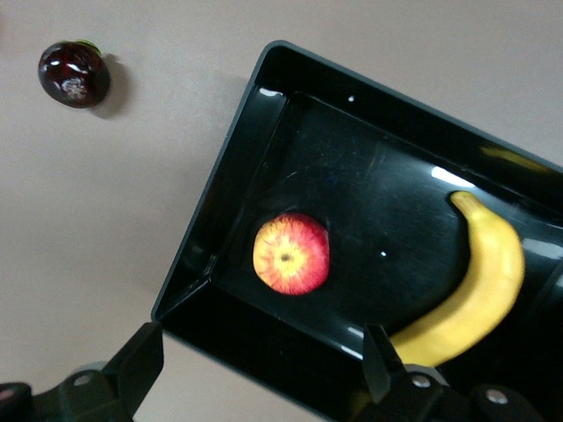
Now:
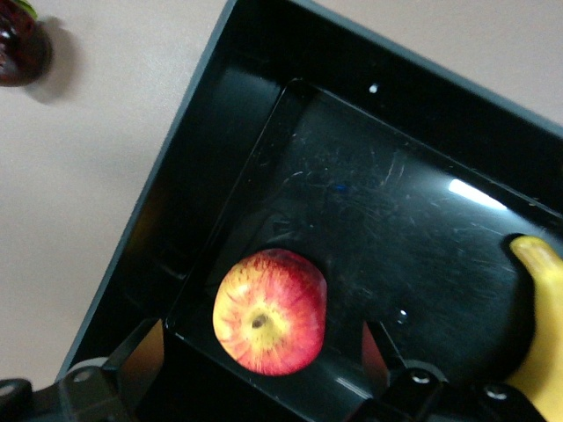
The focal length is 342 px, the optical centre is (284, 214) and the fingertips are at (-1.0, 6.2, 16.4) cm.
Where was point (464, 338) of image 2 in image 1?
[425, 266]
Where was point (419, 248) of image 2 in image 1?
[390, 206]
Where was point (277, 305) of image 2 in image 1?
[297, 244]
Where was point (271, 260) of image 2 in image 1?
[290, 217]
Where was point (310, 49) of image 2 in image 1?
[309, 76]
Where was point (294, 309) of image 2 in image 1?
[308, 245]
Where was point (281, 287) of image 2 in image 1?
[299, 232]
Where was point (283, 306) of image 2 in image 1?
[301, 244]
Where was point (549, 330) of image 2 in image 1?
[478, 251]
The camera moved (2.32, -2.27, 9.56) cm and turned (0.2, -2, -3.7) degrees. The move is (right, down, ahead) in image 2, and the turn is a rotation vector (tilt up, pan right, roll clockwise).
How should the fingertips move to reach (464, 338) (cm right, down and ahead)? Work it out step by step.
Same point in image 1: (425, 266)
Lens distortion: small
With the camera's turn undone = (425, 266) rotated by (-0.2, 2, 3.7) degrees = (435, 278)
Disparity in y = 278 - 338 = -60 px
Pixels from centre = 278 - 214 = 64 px
Depth = (focal length · move down - pixels from centre · move ahead) / disparity = (342 · (-2.27) - 64 · 9.56) / (-60) = (-776.34 - 611.84) / (-60) = -1388.18 / (-60) = 23.1 cm
Right of the camera = (x - centre x) · depth / focal length = (464 - 284) · 23.1 / 342 = 12.2 cm
Down from the camera = (y - centre y) · depth / focal length = (338 - 214) · 23.1 / 342 = 8.4 cm
From the fingertips = (right, down, depth) - fingertips = (12.2, 8.4, 23.1) - (-1.0, 6.2, 16.4) = (13.2, 2.2, 6.7) cm
Is that point where the fingertips would close? no
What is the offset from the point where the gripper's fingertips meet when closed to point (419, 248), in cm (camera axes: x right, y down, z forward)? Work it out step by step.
Same point in image 1: (390, 206)
Lens distortion: small
With the camera's turn undone = (390, 206) rotated by (-0.2, 2, 3.7) degrees = (403, 214)
Disparity in y = 214 - 248 = -34 px
Pixels from centre = 214 - 214 = 0 px
Depth = (focal length · move down - pixels from centre · move ahead) / disparity = (342 · (-2.27) - 0 · 9.56) / (-34) = (-776.34 - 0) / (-34) = -776.34 / (-34) = 22.8 cm
Right of the camera = (x - centre x) · depth / focal length = (419 - 284) · 22.8 / 342 = 9.0 cm
Down from the camera = (y - centre y) · depth / focal length = (248 - 214) · 22.8 / 342 = 2.3 cm
From the fingertips = (right, down, depth) - fingertips = (9.0, 2.3, 22.8) - (-1.0, 6.2, 16.4) = (10.0, -3.9, 6.4) cm
Is that point where the fingertips would close? no
